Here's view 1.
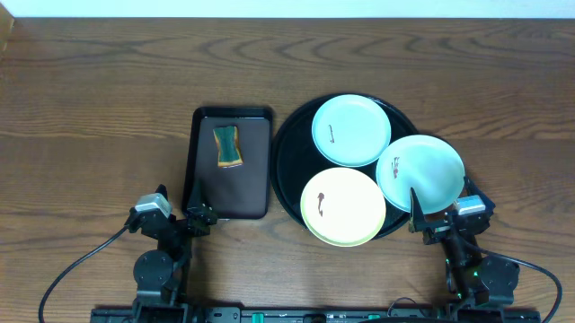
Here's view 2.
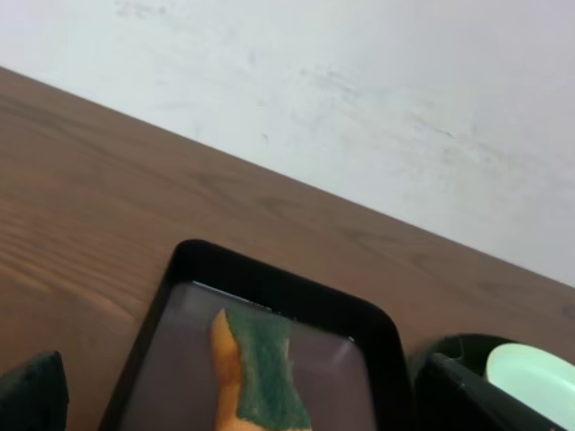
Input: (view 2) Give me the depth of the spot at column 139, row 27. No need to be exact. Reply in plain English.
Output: Roughly 524 mm.
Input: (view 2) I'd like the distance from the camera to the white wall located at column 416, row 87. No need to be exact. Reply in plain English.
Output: Looks like 558 mm.
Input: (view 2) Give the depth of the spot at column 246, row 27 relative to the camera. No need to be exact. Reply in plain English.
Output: Approximately 523 mm.
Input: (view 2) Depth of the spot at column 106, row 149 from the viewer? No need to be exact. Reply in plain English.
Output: I'd estimate 487 mm.
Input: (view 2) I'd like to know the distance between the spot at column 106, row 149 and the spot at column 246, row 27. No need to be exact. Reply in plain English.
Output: About 221 mm apart.
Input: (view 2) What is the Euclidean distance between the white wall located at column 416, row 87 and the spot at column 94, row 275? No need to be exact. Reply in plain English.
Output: Estimated: 436 mm.
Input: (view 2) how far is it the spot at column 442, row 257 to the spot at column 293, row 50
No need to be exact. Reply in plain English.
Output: Approximately 334 mm.
